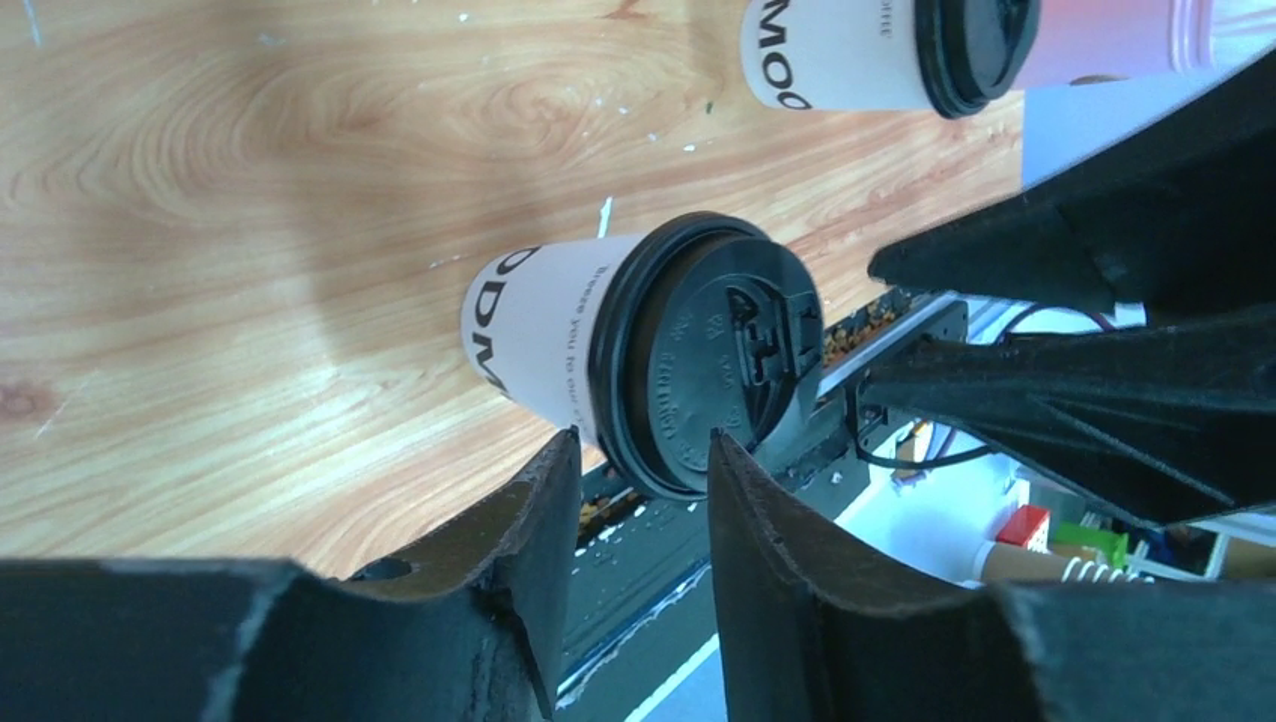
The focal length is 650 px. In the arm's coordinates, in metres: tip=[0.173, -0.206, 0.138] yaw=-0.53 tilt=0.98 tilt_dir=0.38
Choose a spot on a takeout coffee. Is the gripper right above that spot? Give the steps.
Takeout coffee: pixel (644, 334)
Where the gripper would land: (403, 363)
Gap right in the picture ~ 0.019 m
Gap up in the picture ~ 0.021 m
Picture right, in the arm's axes = (cos(yaw), sin(yaw)) = (cos(-0.53), sin(-0.53)) = (0.863, -0.506)
Picture up, in the arm's axes = (-sin(yaw), cos(yaw)) = (0.506, 0.863)
Move = gap right * picture right + gap up * picture up = 0.019 * (0.863, -0.506) + 0.021 * (0.506, 0.863) = (0.027, 0.009) m
Goal = tip + move = (0.173, -0.206) + (0.027, 0.009) = (0.200, -0.197) m
Length of the move = sqrt(0.027**2 + 0.009**2) = 0.028 m
Lined up (within 0.02 m)? 0.028 >= 0.02, so no
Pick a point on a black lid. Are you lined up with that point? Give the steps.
Black lid: pixel (710, 319)
Where the gripper would land: (403, 363)
Gap right in the picture ~ 0.041 m
Gap up in the picture ~ 0.024 m
Picture right, in the arm's axes = (cos(yaw), sin(yaw)) = (cos(-0.53), sin(-0.53)) = (0.863, -0.506)
Picture up, in the arm's axes = (-sin(yaw), cos(yaw)) = (0.506, 0.863)
Move = gap right * picture right + gap up * picture up = 0.041 * (0.863, -0.506) + 0.024 * (0.506, 0.863) = (0.048, 0.000) m
Goal = tip + move = (0.173, -0.206) + (0.048, 0.000) = (0.221, -0.206) m
Length of the move = sqrt(0.048**2 + 0.000**2) = 0.048 m
Lined up (within 0.02 m)? 0.048 >= 0.02, so no
